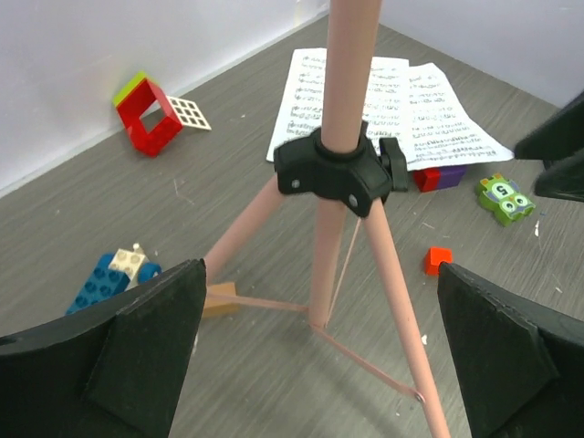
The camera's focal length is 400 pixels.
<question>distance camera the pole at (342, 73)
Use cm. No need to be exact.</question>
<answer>about 17 cm</answer>
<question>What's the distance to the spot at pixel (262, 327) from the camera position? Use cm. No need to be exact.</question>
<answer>about 42 cm</answer>
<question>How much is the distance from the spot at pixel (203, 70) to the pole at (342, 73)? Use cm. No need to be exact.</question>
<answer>about 58 cm</answer>
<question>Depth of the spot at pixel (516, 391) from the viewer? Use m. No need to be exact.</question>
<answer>about 0.08 m</answer>
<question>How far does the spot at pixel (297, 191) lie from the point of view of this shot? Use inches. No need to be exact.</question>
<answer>about 8 in</answer>
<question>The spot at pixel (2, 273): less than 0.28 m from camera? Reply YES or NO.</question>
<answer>NO</answer>
